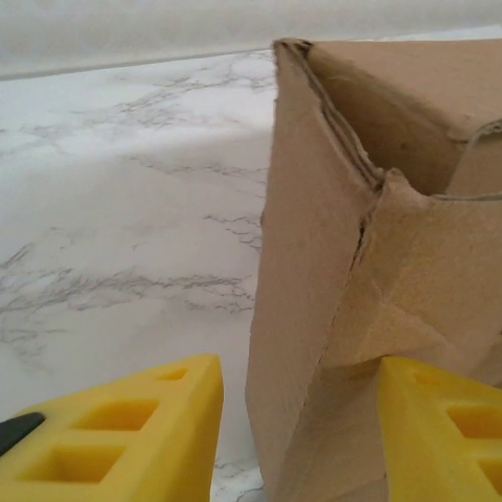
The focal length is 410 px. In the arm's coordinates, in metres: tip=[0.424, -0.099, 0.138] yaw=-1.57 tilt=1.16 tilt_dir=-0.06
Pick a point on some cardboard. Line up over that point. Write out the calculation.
Cardboard: pixel (472, 222)
Spot straight below the gripper: (301, 376)
Error right in the picture ~ 0.024 m
Error up in the picture ~ 0.014 m
Picture right, in the arm's axes = (cos(yaw), sin(yaw)) = (cos(-1.57), sin(-1.57)) = (0.001, -1.000)
Picture up, in the arm's axes = (-sin(yaw), cos(yaw)) = (1.000, 0.001)
Move = error right * picture right + error up * picture up = 0.024 * (0.001, -1.000) + 0.014 * (1.000, 0.001) = (0.014, -0.024) m
Goal = tip + move = (0.424, -0.099) + (0.014, -0.024) = (0.438, -0.123) m
Length of the move = sqrt(0.014**2 + (-0.024)**2) = 0.028 m
Lined up to begin with (within 0.02 m)? 0.028 >= 0.02, so no
